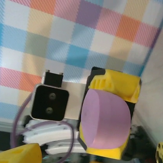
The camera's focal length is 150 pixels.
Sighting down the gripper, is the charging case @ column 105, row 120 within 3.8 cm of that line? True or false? True.
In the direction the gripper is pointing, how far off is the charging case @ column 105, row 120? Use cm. The axial distance from the jaws to the charging case @ column 105, row 120 is 0.8 cm.
